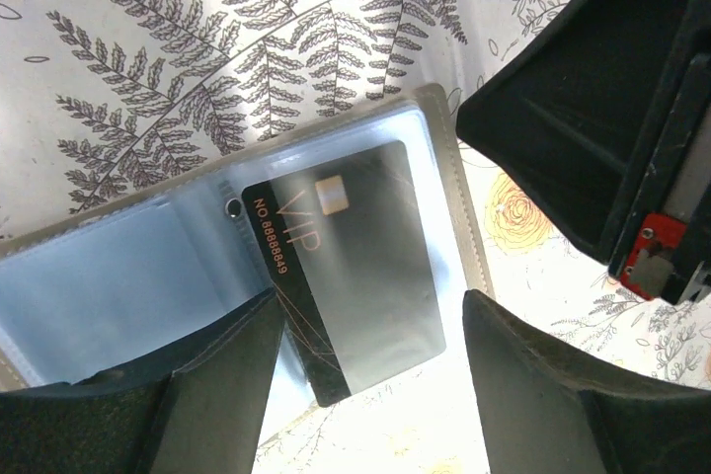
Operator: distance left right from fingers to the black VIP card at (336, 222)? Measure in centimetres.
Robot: 1.2 cm left
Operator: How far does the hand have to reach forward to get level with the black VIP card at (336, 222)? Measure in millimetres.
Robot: 13 mm
